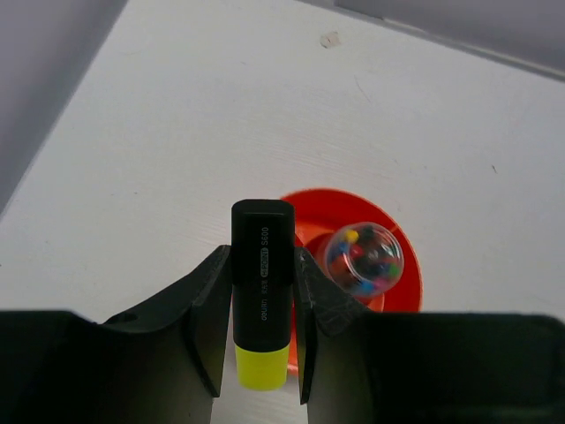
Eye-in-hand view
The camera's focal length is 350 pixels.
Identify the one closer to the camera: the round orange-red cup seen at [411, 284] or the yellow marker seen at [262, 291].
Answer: Closer: the yellow marker
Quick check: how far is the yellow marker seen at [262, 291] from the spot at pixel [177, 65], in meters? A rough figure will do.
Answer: I get 0.38m.
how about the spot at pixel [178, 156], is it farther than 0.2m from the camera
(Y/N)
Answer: Y
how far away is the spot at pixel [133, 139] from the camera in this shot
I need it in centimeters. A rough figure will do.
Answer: The spot at pixel [133, 139] sits about 39cm away.
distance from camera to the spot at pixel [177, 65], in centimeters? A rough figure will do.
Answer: Its depth is about 43cm.
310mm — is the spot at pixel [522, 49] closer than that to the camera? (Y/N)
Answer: N
